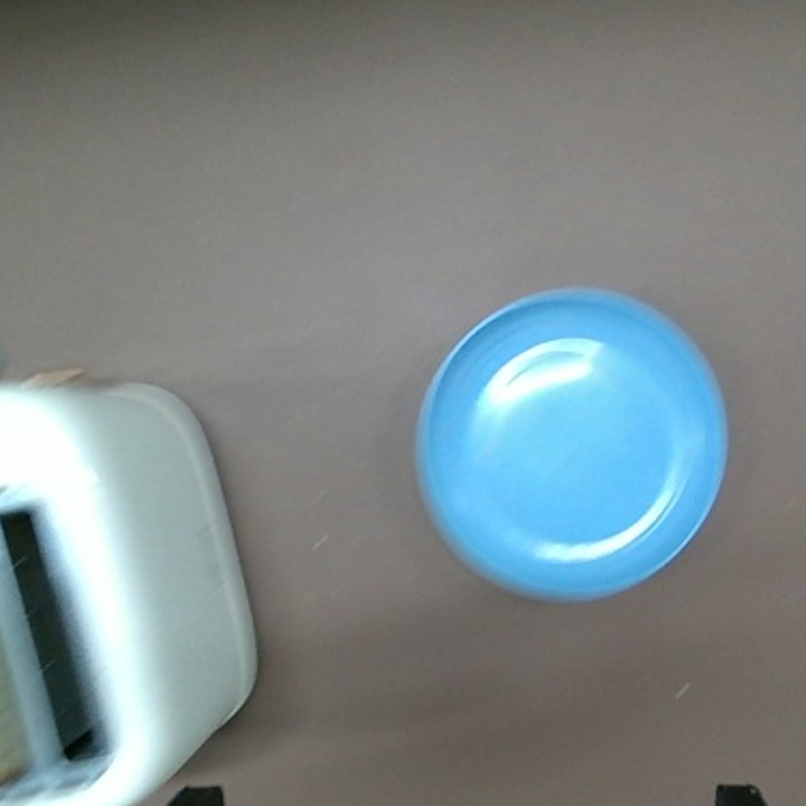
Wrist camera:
<question>Would the toaster survive a crop that discards the left half of the image?
A. no B. yes</question>
<answer>A</answer>
<question>If the image were cropped to keep only x >= width / 2, would the toaster be cut out?
A. no B. yes</question>
<answer>B</answer>
